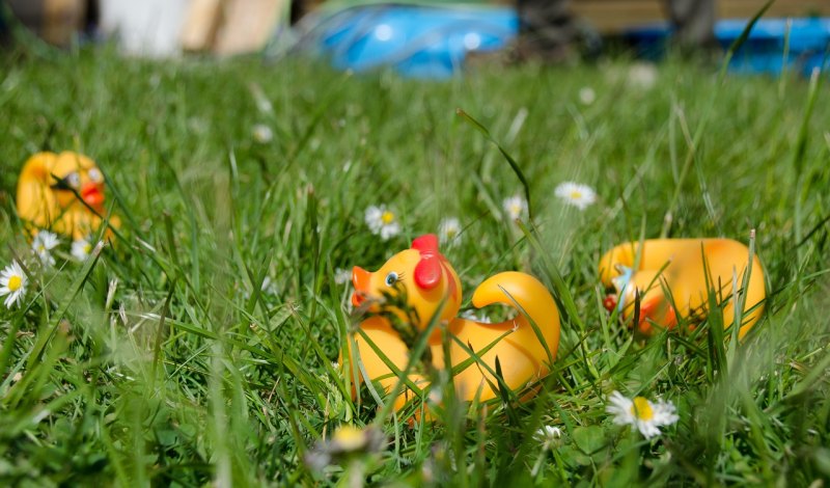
Prompt: Taking 50 centimeters as the threshold, is the white daisy flower seen at (641, 413) beyond it from the camera?
Response: no

Prompt: what is distance between the white daisy flower seen at (641, 413) and the yellow rubber chicken toy seen at (477, 335)
Reply in plain English.
Response: Roughly 5.6 centimeters.

Prompt: Using depth, how far is the point at (682, 414) from the point at (564, 237)? Reply in plain English.
Response: Approximately 10.8 centimeters.

